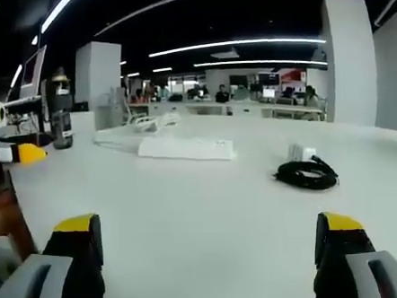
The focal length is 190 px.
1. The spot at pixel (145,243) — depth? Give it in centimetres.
16.2 cm
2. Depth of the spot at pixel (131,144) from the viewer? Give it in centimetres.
53.7 cm
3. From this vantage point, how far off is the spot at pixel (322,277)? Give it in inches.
2.3 in
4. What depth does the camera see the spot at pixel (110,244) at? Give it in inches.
6.1 in
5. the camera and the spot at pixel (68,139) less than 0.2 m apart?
No
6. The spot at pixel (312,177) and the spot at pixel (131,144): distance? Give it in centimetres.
47.3 cm
